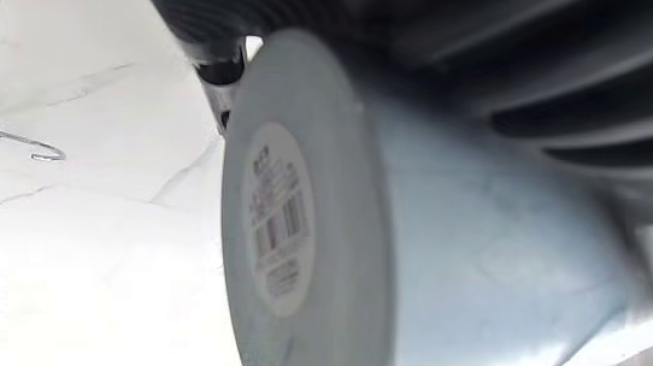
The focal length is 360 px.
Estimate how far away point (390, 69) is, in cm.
6.0
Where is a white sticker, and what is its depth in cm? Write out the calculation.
Pixel: (278, 218)
Edges: (271, 123), (286, 316)
Span in the image = √((286 - 271)² + (316 - 123)²) = 194 px
Physical span ≈ 4.0 cm
Distance from the camera = focal length × physical span / span in the image = 360 × 4.0 / 194 = 7.4 cm
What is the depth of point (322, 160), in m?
0.061
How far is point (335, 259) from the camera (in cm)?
6.1
